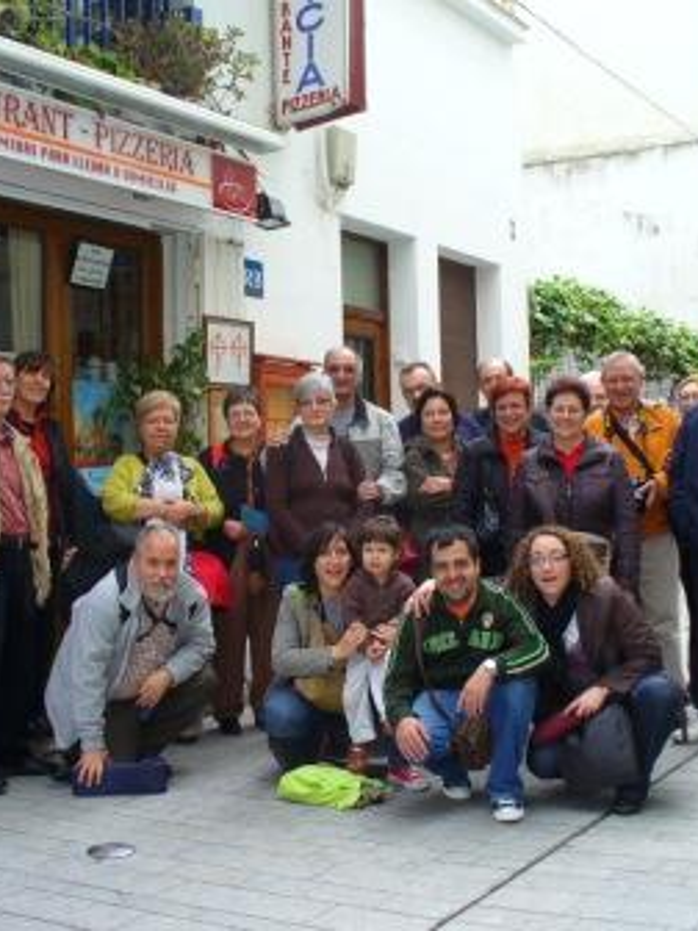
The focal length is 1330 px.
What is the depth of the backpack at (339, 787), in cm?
476.0
